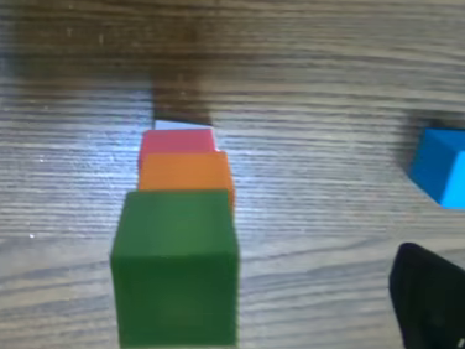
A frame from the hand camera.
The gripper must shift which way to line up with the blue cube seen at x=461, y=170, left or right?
Right, as far as I can tell.
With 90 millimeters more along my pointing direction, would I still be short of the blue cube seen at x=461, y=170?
no
